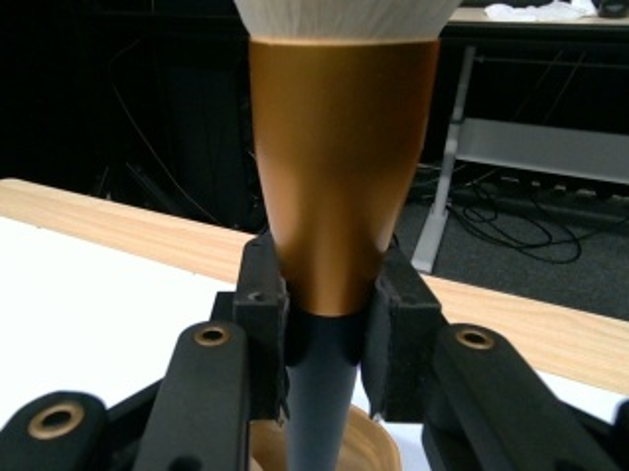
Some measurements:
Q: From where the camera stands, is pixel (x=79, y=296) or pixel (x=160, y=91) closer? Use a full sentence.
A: Pixel (x=79, y=296) and pixel (x=160, y=91) differ in depth, and the closer of them is pixel (x=79, y=296).
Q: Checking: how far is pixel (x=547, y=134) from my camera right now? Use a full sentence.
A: Pixel (x=547, y=134) is at a depth of 143 cm.
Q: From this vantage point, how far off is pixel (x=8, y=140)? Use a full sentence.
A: Pixel (x=8, y=140) sits 93 cm from the camera.
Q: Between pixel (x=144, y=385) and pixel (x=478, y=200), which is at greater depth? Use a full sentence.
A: From the camera's viewpoint, the farther of pixel (x=144, y=385) and pixel (x=478, y=200) is pixel (x=478, y=200).
